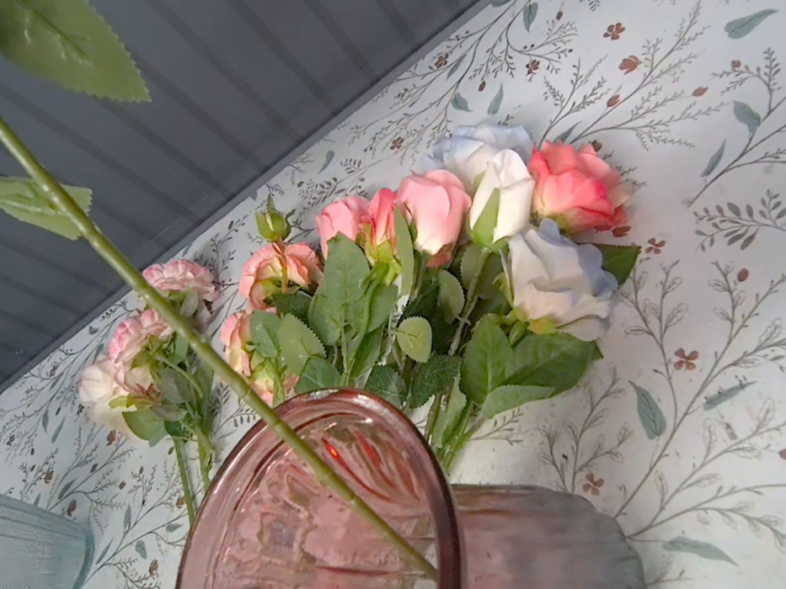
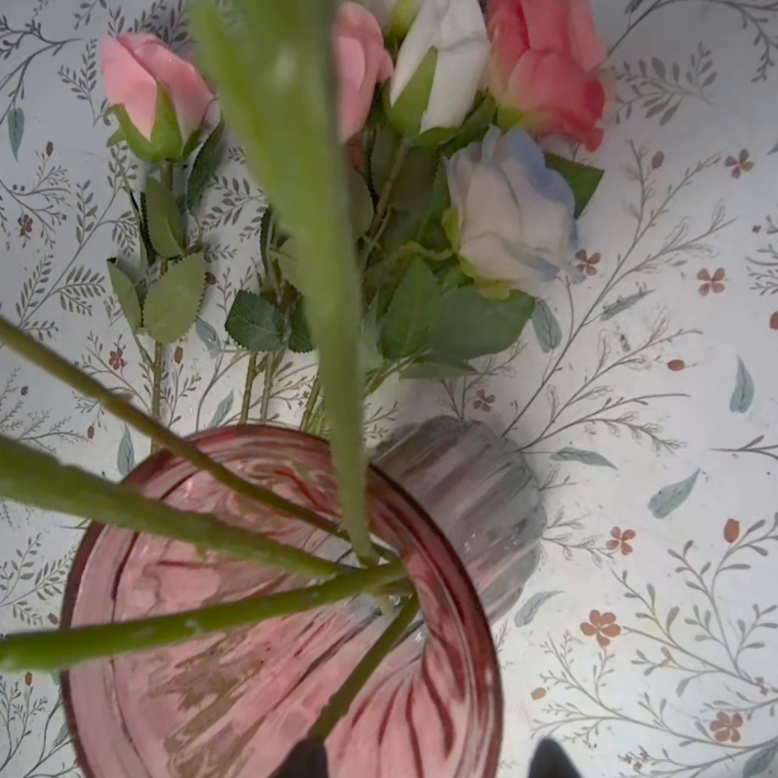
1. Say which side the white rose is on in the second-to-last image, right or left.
right
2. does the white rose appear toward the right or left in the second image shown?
right
